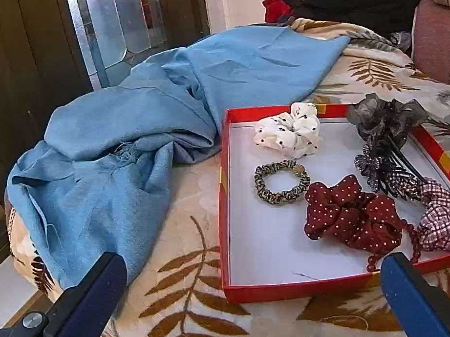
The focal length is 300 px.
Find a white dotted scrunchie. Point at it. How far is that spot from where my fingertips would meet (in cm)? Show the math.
Where the fingertips would meet: at (254, 246), depth ≈ 13.1 cm
White dotted scrunchie: at (290, 132), depth ≈ 32.9 cm
Ahead = object depth − fingertip depth = 32.9 − 13.1 = 19.8 cm
Right of the fingertips ≈ 3.9 cm
Down from the fingertips ≈ -7.3 cm
Straight-line distance = √(ahead² + right² + down²) = √(19.8² + 3.9² + (-7.3)²) = 21.5 cm
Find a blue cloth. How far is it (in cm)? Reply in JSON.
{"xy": [89, 191], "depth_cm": 31.5}
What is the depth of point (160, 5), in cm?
98.9
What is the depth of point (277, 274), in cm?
24.0
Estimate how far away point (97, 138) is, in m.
0.36
